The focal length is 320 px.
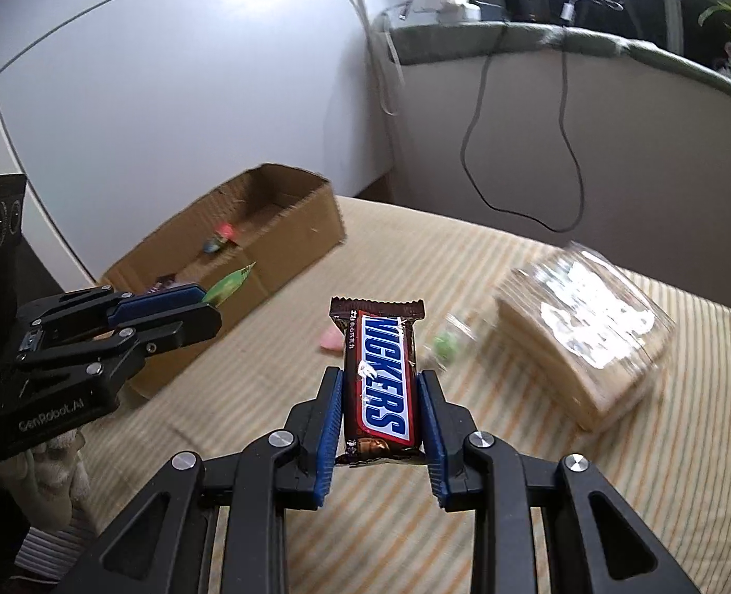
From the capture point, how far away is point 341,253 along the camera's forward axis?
29.7 centimetres

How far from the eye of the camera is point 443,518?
0.433 feet

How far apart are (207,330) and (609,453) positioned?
0.755 feet

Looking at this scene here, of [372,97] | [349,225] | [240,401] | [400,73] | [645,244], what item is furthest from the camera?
[372,97]

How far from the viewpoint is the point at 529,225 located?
0.540m

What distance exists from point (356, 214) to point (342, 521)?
28.7cm

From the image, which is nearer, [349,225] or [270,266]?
[270,266]

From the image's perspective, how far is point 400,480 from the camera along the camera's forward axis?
15.2 cm

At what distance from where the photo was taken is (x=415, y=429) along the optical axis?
3.74 inches

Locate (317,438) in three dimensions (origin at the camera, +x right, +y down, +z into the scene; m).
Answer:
(-0.013, 0.037, 0.078)

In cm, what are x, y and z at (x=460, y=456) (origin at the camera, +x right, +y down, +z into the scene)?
(2.4, 4.0, 7.1)

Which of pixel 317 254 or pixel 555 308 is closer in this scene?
pixel 555 308

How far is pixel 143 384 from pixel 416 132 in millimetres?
602

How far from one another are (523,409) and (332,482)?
11.6cm

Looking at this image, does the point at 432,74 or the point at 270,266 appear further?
the point at 432,74

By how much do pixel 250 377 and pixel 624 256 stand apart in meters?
0.616

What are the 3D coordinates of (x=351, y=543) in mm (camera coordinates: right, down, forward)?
(-8, 127, 130)

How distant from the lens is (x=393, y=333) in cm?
12.2

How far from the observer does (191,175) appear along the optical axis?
0.375 meters

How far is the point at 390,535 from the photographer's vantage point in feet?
0.428

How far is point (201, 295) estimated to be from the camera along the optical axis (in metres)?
0.163

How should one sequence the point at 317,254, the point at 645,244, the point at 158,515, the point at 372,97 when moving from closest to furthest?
the point at 158,515 < the point at 317,254 < the point at 645,244 < the point at 372,97

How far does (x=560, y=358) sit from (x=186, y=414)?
0.255 m
